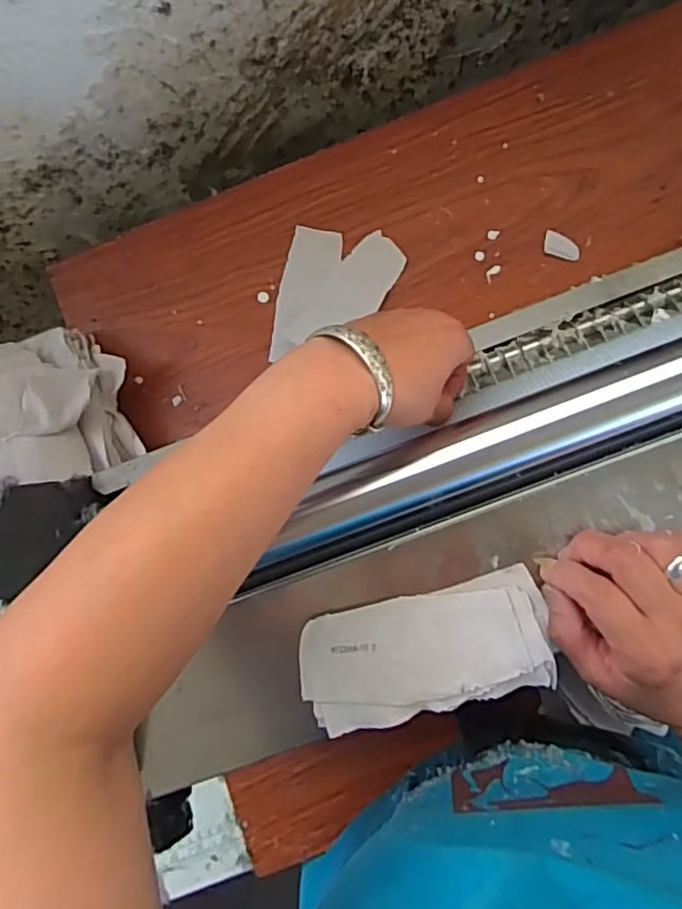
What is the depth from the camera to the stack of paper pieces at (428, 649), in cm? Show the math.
Edge pixels: (300, 685), (547, 622)
Actual size parallel to the image plane ≈ 15.4 cm
Apparent size = sqrt((547 - 300)^2 + (685 - 622)^2) = 255 px
Focal length ≈ 630 px
Depth = focal length * actual size / apparent size = 630 * 15.4 / 255 = 38.0 cm
